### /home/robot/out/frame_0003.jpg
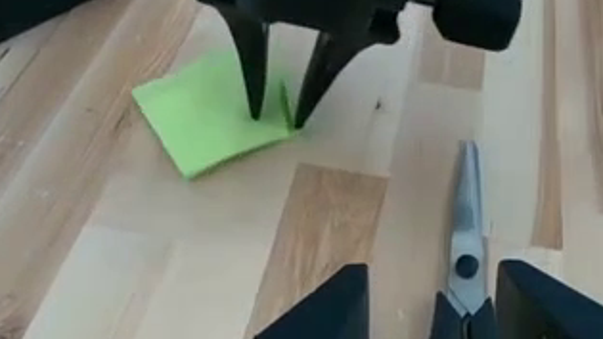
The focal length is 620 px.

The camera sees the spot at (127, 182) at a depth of 319 mm.
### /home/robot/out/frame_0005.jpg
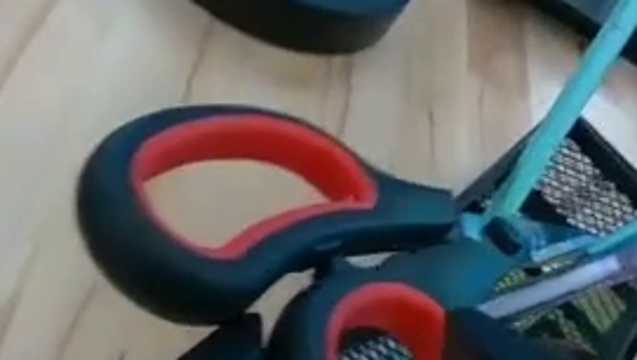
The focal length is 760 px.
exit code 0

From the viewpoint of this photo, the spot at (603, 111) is 454 mm away.
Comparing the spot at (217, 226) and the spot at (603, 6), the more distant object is the spot at (603, 6).
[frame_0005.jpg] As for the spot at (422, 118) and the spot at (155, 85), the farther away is the spot at (422, 118).
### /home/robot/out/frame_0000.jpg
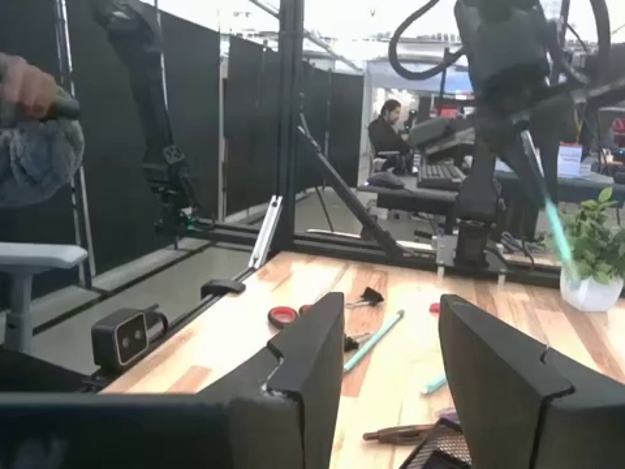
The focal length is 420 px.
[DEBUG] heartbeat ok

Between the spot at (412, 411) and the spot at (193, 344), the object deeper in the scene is the spot at (193, 344).
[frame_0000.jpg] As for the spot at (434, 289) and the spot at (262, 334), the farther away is the spot at (434, 289).
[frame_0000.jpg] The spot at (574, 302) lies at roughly 627 mm from the camera.
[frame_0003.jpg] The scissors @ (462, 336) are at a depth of 254 mm.
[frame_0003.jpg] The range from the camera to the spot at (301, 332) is 77 mm.
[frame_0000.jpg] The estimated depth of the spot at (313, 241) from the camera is 863 mm.
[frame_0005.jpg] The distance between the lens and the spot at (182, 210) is 267 mm.
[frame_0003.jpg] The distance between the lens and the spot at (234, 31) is 294 mm.
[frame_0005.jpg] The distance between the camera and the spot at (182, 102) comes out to 296 mm.
